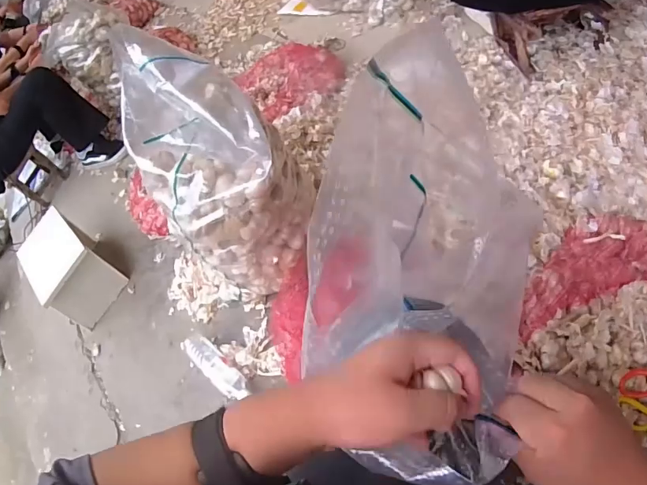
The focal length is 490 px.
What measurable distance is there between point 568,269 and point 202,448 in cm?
76.6

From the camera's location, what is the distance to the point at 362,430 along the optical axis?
0.272 meters

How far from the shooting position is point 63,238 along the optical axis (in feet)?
4.150

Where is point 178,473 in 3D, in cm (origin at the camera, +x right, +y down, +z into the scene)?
(-10.1, 15.2, 28.9)

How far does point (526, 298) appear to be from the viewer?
0.817 m

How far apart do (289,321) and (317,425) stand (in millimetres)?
749

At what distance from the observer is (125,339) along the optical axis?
1.261 m

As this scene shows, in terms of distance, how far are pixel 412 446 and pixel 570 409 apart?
11.4cm

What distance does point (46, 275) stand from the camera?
3.968 ft

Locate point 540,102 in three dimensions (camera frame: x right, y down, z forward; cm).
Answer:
(54.4, -37.3, 112.3)

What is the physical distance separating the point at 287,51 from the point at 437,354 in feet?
5.146

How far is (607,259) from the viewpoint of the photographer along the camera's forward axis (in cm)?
84.2

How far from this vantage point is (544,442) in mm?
270

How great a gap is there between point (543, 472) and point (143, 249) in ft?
4.472

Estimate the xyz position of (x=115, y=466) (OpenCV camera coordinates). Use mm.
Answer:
(-154, 156, 301)

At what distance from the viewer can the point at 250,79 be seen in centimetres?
162.7

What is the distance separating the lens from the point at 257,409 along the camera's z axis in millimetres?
289
